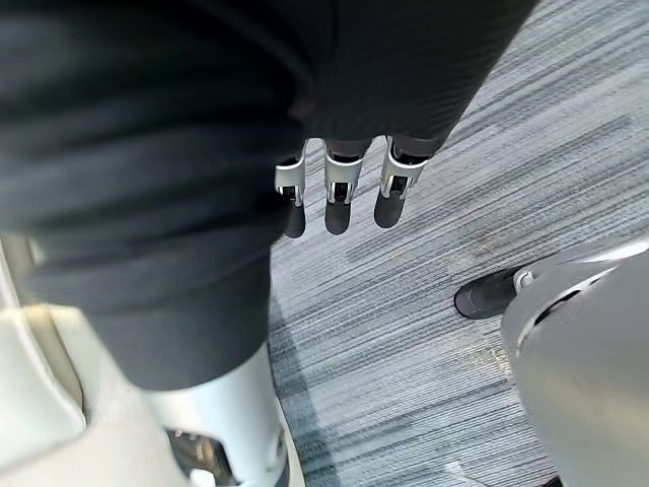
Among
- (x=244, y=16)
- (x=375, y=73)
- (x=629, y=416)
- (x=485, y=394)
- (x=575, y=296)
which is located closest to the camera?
(x=244, y=16)

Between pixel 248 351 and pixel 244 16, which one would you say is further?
pixel 248 351

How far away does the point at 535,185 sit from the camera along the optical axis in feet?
1.769

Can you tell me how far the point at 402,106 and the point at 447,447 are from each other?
0.617m

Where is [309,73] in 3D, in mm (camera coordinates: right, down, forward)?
(-1, -37, 62)

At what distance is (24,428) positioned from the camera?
10.45 inches

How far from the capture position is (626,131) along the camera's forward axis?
50.6cm

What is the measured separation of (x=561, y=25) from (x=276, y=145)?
0.797m

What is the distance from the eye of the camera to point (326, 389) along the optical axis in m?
0.612

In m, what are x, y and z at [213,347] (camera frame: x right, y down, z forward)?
(-0.021, 0.018, 0.062)

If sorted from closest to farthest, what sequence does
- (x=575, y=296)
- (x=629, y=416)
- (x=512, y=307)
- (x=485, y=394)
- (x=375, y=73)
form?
(x=375, y=73)
(x=629, y=416)
(x=575, y=296)
(x=512, y=307)
(x=485, y=394)

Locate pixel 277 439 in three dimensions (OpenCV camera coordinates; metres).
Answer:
(-0.011, 0.049, 0.083)

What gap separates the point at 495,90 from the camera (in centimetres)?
58.5

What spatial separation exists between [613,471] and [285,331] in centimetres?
56.7

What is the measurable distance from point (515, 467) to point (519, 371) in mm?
438

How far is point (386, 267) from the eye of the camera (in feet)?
1.988

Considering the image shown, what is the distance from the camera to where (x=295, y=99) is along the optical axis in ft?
0.205

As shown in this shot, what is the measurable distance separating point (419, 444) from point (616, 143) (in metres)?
0.615

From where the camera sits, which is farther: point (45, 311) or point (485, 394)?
point (485, 394)

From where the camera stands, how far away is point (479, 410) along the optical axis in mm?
524

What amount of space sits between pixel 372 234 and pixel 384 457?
414mm

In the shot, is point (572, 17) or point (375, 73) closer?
point (375, 73)

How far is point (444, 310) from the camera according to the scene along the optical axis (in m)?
0.561
